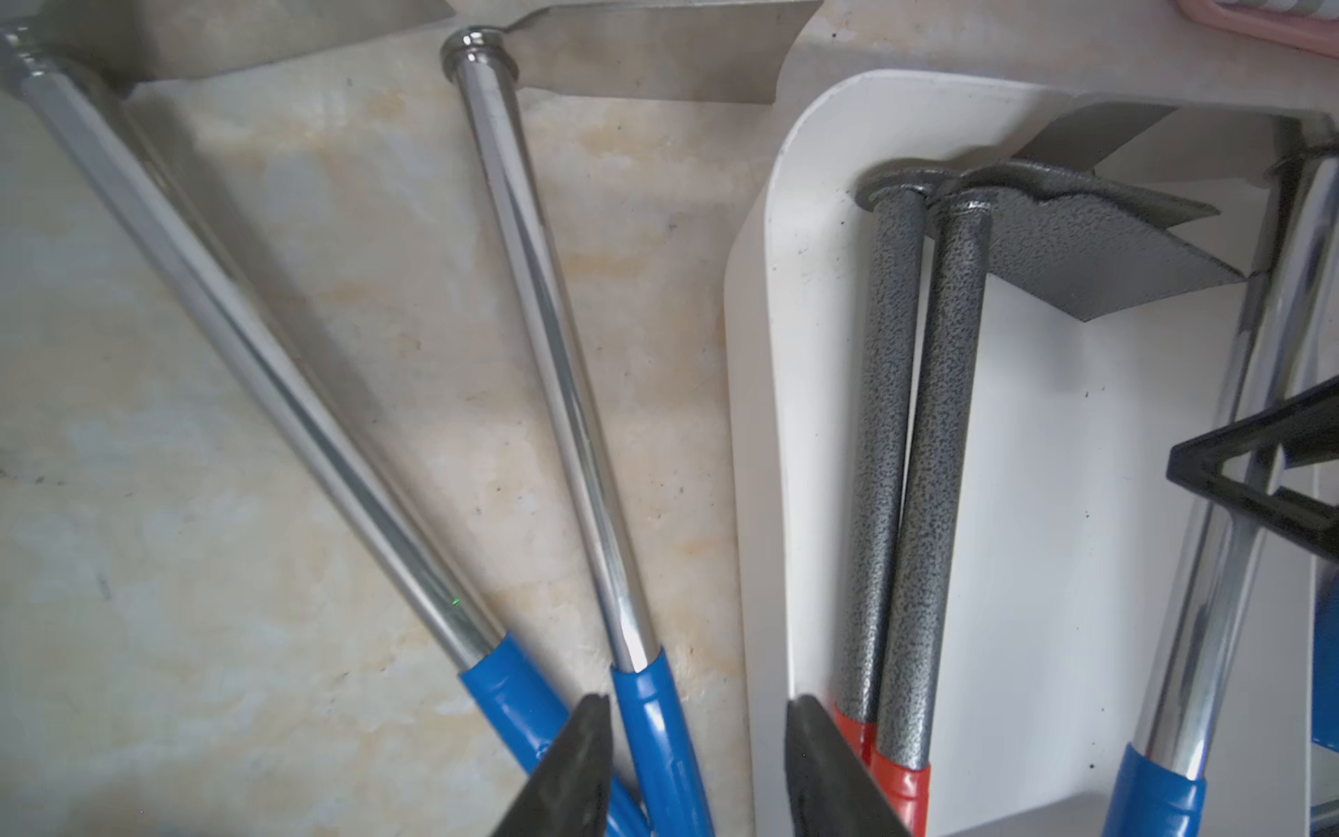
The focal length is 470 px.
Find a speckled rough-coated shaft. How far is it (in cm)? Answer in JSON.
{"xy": [923, 553], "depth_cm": 20.1}
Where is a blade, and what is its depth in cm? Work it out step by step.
Position in the image: (699, 50)
Edges: (508, 51), (788, 51)
Size in the image = 788 - 508 = 280 px
Physical size ~ 11.1 cm
Distance from the camera = focal length * physical size / size in the image = 470 * 11.1 / 280 = 18.6 cm
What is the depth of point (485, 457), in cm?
20.4
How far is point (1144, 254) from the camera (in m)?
0.195
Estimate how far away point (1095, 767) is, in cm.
27.6
